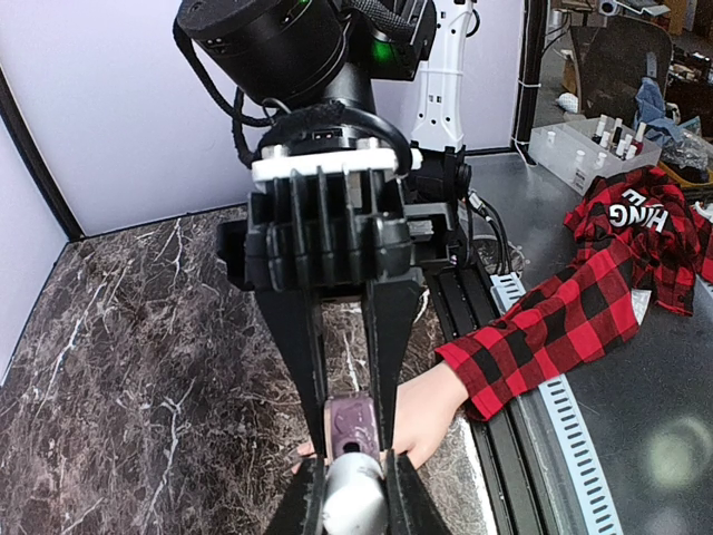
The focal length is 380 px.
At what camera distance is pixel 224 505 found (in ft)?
1.069

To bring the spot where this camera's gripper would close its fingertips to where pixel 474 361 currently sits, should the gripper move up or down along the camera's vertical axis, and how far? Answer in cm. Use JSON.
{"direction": "down", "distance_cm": 3.9}

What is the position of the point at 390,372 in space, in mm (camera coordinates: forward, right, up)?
(150, 17, -42)

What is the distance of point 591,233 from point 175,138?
71.5 cm

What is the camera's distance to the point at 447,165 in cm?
45.7

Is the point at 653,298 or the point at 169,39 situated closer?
the point at 653,298

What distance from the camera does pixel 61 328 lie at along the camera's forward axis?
1.690ft

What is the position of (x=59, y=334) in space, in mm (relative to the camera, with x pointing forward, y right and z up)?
(506, -479, -110)

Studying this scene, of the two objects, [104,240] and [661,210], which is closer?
[661,210]

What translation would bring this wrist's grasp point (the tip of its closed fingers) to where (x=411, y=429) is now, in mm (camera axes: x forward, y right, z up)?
(249, 59, -100)

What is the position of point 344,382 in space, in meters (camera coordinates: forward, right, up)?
(0.418, -0.003, -0.128)

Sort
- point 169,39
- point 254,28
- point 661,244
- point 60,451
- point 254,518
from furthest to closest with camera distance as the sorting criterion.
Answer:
point 169,39, point 661,244, point 60,451, point 254,518, point 254,28

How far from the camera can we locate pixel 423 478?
332 millimetres

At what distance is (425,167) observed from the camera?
47.1 centimetres

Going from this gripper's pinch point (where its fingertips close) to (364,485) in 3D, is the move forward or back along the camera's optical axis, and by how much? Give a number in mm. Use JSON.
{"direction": "back", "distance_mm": 19}

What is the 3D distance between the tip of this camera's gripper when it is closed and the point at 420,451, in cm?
27.6

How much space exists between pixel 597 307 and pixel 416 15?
40.0 centimetres

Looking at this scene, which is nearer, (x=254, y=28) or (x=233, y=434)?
(x=254, y=28)

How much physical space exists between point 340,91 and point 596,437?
1.339 feet

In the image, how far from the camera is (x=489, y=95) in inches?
25.73

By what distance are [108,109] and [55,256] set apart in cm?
35.1

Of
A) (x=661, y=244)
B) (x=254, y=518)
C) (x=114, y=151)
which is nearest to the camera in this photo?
(x=254, y=518)

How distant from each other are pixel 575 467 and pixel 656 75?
1.500 m

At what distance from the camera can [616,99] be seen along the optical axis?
1.078 m

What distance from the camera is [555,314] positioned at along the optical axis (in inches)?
15.70

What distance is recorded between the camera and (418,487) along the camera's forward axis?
72 millimetres

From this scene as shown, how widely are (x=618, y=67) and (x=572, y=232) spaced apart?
102.6 cm
